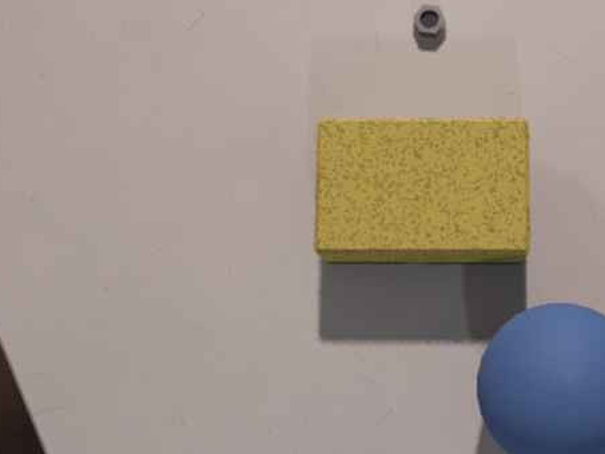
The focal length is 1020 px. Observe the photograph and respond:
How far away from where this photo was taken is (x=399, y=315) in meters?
0.441

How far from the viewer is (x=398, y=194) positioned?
414mm

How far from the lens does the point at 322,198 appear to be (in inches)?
16.48

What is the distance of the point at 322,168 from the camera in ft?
1.379

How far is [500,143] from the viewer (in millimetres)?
411

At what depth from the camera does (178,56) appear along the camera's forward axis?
47.5cm

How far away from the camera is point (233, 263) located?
0.456 metres

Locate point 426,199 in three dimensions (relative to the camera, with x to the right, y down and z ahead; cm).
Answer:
(5.0, -1.1, 41.2)

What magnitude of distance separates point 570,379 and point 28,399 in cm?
23.8

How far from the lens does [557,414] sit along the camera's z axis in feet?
1.187

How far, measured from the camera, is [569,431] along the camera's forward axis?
362 mm

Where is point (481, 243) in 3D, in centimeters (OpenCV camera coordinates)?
(7.2, 0.7, 40.6)

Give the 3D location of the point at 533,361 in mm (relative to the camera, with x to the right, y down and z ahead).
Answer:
(85, 49, 368)
